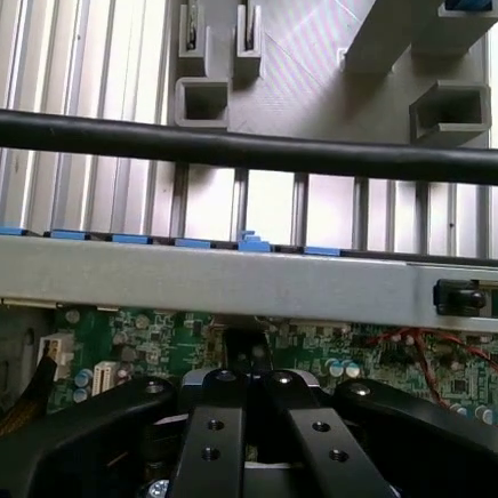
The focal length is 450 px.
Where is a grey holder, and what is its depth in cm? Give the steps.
Position in the image: (452, 112)
Edge pixels: (410, 114), (490, 114)
Size in pixels = 490 - 410 = 80 px
Actual size ≈ 4.6 cm
Depth = focal length × actual size / size in pixels = 450 × 4.6 / 80 = 25.9 cm
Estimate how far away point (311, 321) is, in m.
0.117
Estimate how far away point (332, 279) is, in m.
0.116
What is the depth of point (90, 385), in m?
0.261
